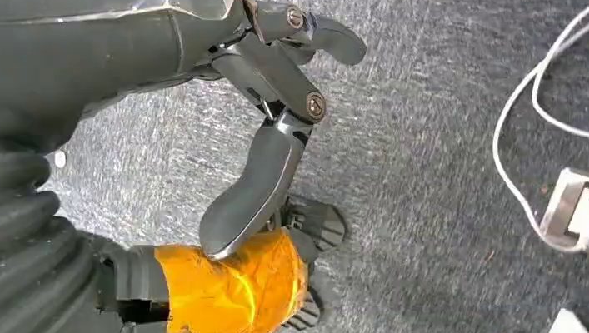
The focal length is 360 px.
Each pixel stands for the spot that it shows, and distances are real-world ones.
The segment joining the spot at (x=403, y=159) and the spot at (x=377, y=78) has a length of 15.4 cm.
The direct distance between the spot at (x=369, y=73) and the spot at (x=390, y=256) works out to 34.0 cm.
The spot at (x=529, y=29) lies at a distance from the spot at (x=480, y=305) of about 46.0 cm.
From the viewpoint of this photo, the spot at (x=390, y=256) is 65.5 cm away.
The distance from the camera to the spot at (x=377, y=78) is 64.4 cm.
The estimated depth of the spot at (x=386, y=315) from the camera is 66.5 cm.
